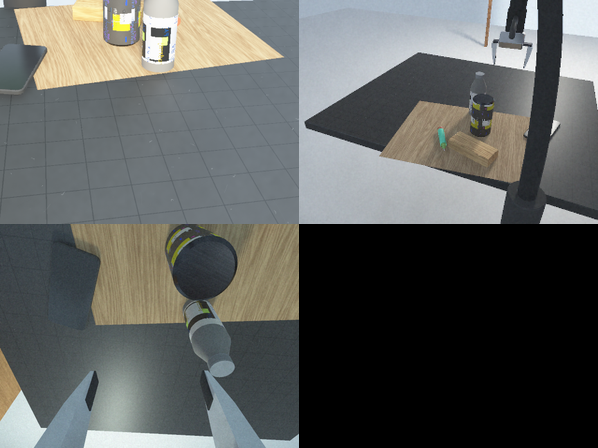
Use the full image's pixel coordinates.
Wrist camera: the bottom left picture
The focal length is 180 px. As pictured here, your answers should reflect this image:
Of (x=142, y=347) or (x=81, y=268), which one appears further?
(x=142, y=347)

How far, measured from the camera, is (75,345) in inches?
15.76

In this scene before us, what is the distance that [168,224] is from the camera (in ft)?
0.862

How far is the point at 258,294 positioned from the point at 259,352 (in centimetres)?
15.2

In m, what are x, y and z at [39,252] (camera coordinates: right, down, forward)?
(-0.174, -0.132, 0.285)

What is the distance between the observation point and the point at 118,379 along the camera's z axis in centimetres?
47.1

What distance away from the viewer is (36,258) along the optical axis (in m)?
0.291

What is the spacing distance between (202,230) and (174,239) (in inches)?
1.51

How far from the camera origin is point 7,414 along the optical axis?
5.930ft

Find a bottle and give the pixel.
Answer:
(208, 336)

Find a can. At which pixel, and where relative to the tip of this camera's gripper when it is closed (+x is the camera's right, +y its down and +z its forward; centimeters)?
(200,262), offset (5.0, -10.5, 3.4)

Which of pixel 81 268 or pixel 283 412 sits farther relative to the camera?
pixel 283 412

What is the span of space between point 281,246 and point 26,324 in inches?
18.74

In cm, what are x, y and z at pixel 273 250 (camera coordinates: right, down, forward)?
(19.5, -13.5, 28.4)

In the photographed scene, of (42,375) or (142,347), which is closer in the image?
(142,347)

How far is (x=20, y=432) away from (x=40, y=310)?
2.390 metres

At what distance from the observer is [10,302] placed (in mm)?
337

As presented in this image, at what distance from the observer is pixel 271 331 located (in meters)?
0.379

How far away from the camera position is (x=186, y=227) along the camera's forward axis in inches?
8.92
